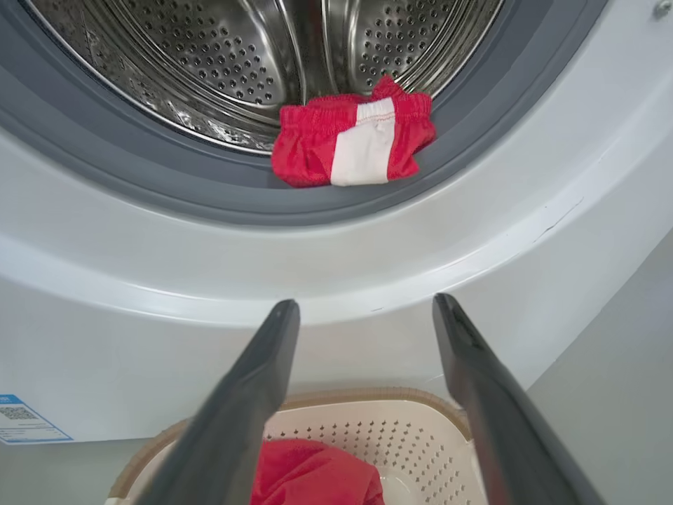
Q1. What's the camera depth reading for the surface at column 582, row 118 (cm)?
A1. 17.8 cm

Q2. What distance separates the surface at column 99, row 425 from the surface at column 582, row 118 (cm)?
A2. 44.9 cm

Q3. what is distance of the surface at column 99, row 425 to the camera
(Unit: cm)
A3. 32.8 cm

Q4. How far is the surface at column 299, row 205 located from the surface at column 312, row 402 (cm)?
A4. 17.4 cm

